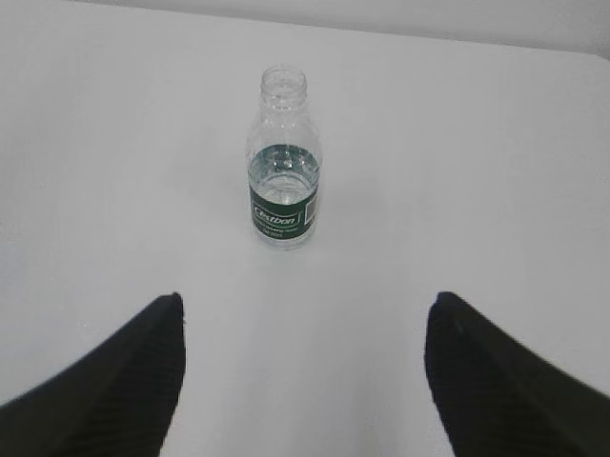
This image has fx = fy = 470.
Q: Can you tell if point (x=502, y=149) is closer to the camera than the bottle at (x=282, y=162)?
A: No
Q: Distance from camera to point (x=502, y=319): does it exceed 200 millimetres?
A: Yes
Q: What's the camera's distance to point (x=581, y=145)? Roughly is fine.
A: 510 millimetres, roughly.
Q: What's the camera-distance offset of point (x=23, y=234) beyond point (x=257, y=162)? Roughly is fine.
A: Roughly 86 millimetres farther from the camera.
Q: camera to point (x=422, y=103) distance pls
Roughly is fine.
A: The depth is 541 millimetres.
